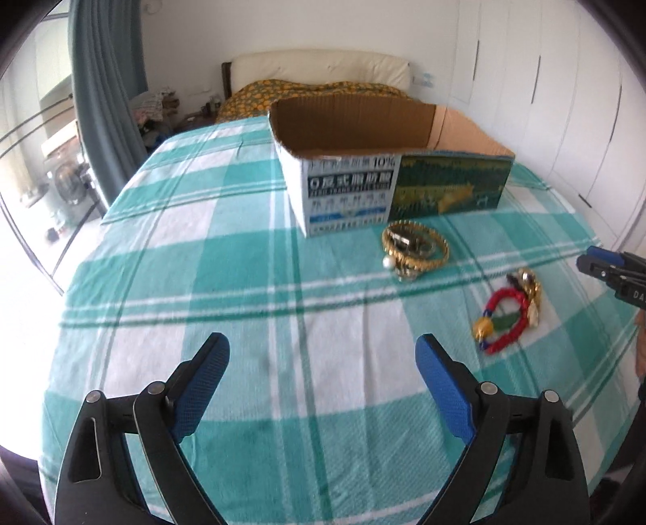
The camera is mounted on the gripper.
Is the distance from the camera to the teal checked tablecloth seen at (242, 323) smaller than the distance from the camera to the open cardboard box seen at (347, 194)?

Yep

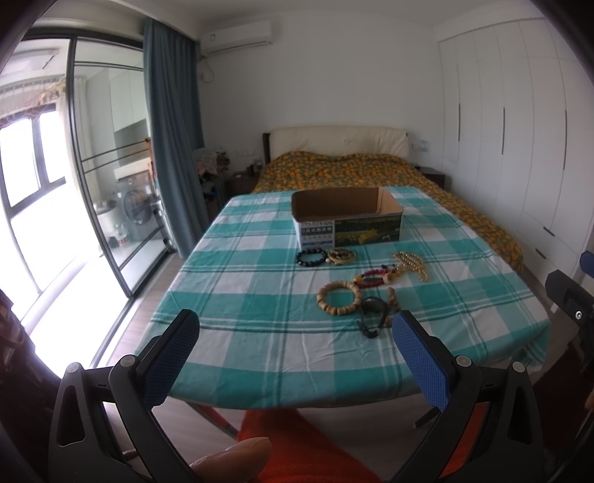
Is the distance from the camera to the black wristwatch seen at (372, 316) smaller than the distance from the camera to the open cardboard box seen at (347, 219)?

Yep

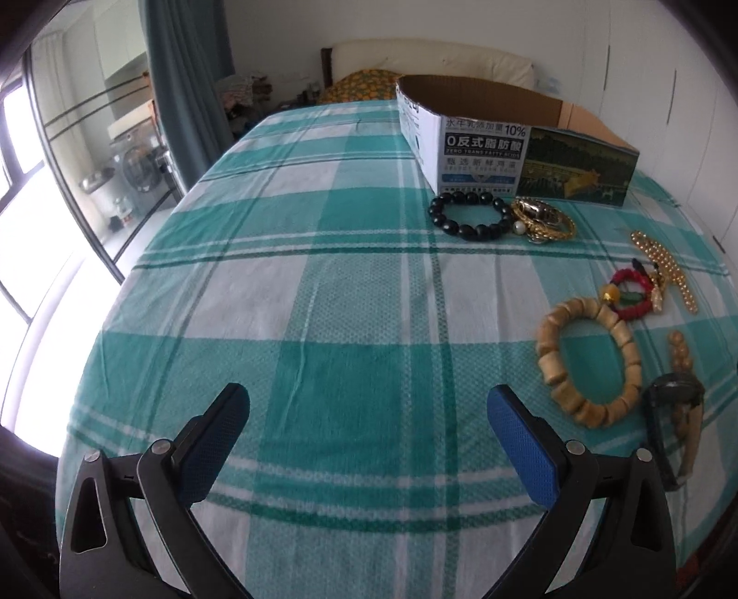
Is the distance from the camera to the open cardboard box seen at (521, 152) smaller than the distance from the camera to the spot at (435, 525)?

Nope

